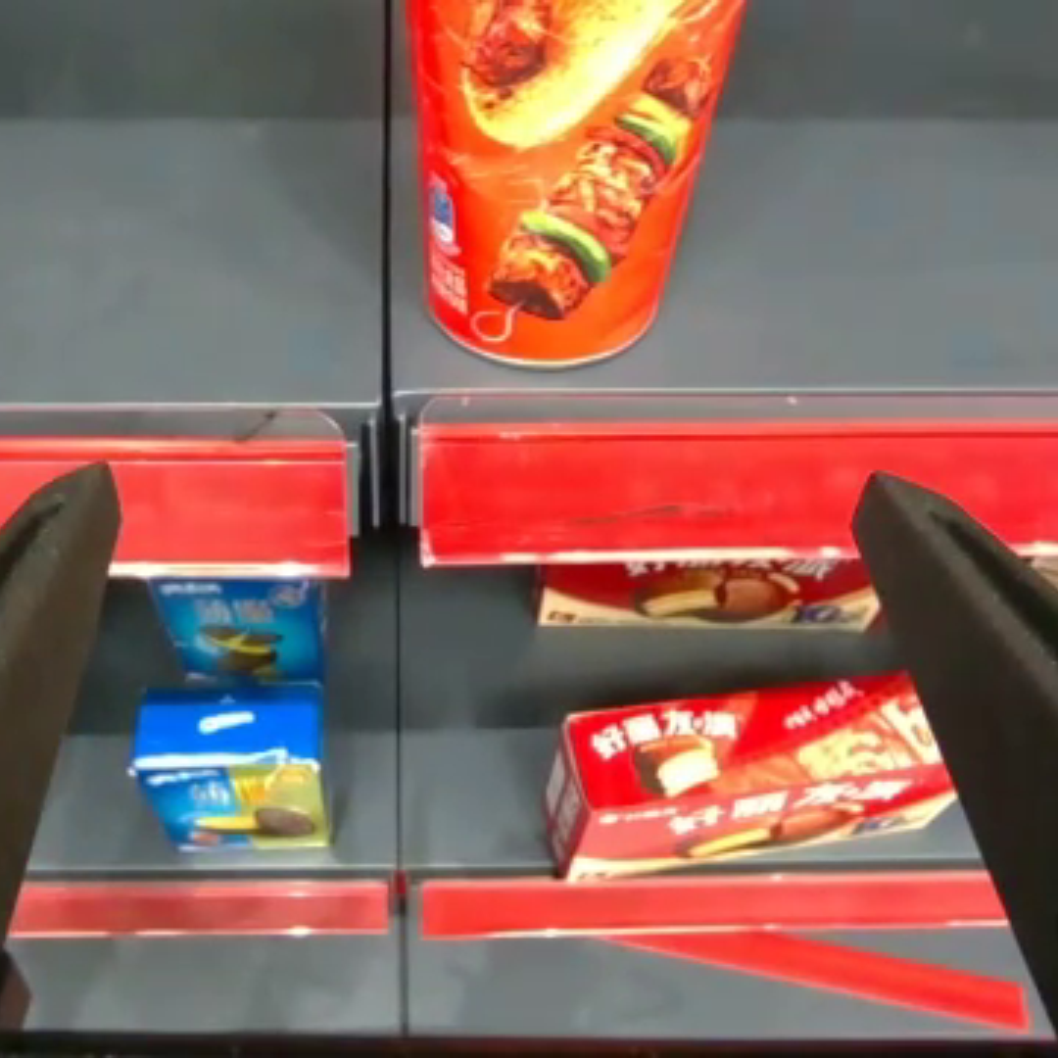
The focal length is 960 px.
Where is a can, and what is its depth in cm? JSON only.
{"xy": [568, 86], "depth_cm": 19.9}
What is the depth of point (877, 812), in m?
0.53
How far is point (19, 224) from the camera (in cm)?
31.6
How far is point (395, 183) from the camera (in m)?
0.31
